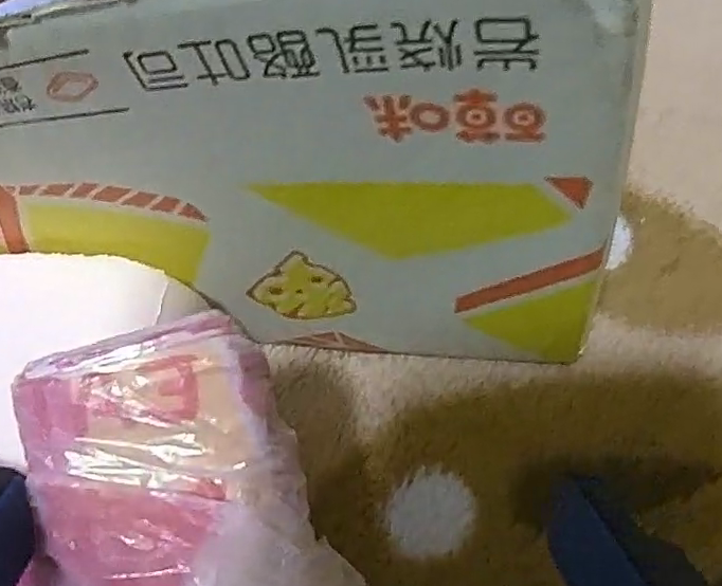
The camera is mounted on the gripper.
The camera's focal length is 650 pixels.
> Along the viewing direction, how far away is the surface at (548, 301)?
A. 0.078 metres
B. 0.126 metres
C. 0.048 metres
B. 0.126 metres
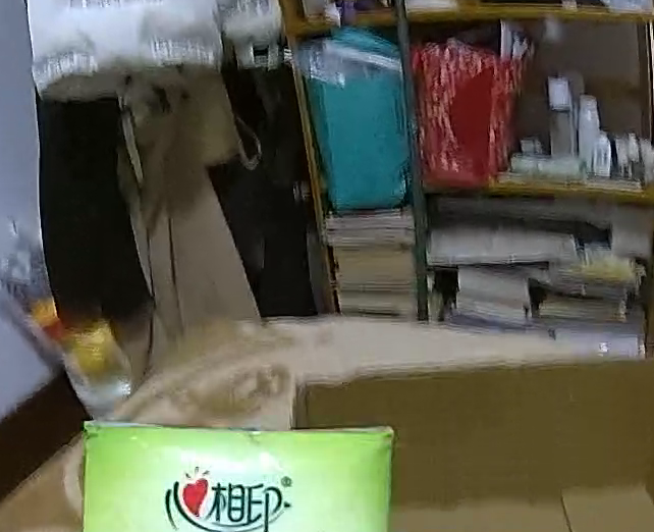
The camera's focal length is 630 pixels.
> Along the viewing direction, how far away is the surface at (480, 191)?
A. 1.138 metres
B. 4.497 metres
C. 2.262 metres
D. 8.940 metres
A. 1.138 metres
